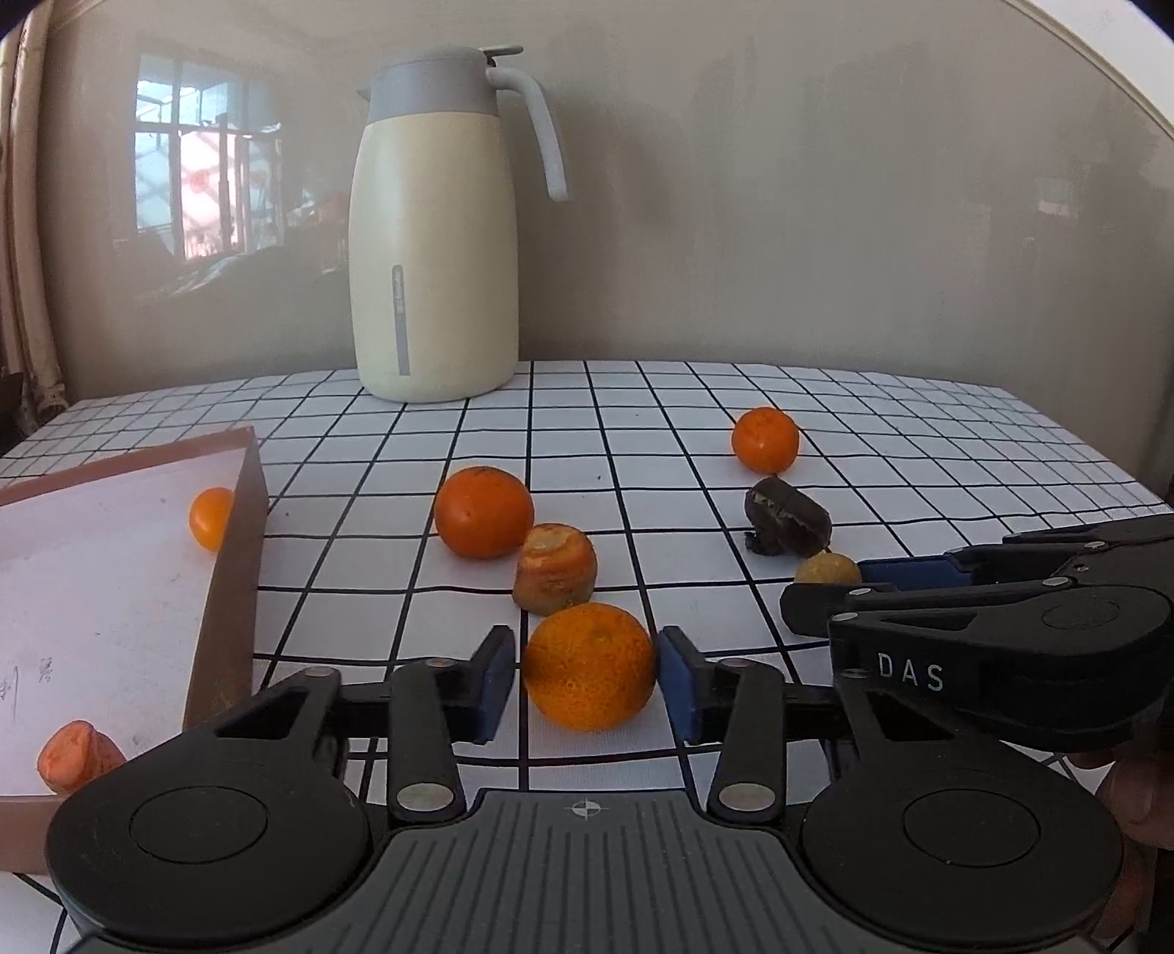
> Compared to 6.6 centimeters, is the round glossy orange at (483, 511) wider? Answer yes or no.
No
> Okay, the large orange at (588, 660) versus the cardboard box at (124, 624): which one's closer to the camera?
That would be the large orange.
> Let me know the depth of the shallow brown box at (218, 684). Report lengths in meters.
Looks like 0.126 meters.
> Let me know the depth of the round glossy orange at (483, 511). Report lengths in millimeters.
It's roughly 220 millimeters from the lens.
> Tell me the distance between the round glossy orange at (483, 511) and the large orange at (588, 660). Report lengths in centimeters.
I get 10.0 centimeters.
